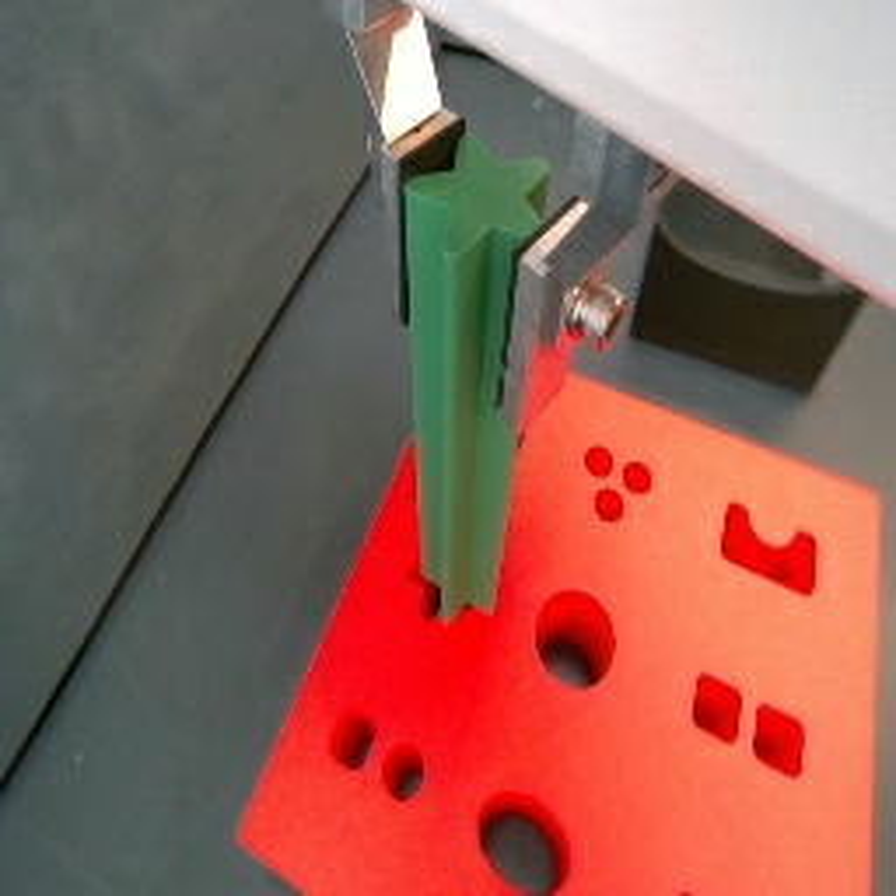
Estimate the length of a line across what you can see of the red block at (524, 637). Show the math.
True size ~ 24.3 cm
Edges: (327, 637), (873, 637)
Size in the image = 873 - 327 = 546 px
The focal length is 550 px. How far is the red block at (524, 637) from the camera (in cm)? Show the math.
Distance = focal length * true size / size in the image = 550 * 24.3 / 546 = 24.5 cm
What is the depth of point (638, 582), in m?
0.256
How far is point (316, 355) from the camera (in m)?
0.398
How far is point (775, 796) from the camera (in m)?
0.214
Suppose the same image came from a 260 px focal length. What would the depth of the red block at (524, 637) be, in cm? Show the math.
Distance = focal length * true size / size in the image = 260 * 24.3 / 546 = 11.6 cm
